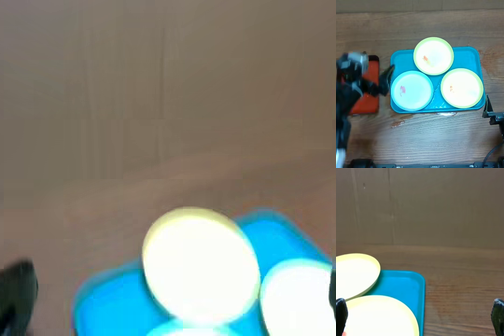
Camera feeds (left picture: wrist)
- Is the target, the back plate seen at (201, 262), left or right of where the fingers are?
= right
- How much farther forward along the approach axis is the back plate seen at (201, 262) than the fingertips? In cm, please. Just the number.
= 31.6
